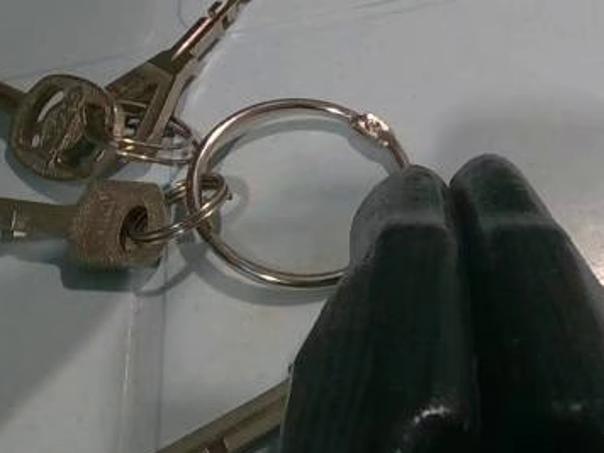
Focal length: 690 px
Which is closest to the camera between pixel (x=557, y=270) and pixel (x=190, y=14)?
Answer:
pixel (x=557, y=270)
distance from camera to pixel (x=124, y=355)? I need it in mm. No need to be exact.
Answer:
108 mm
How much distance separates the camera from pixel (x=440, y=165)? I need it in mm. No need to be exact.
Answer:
123 mm
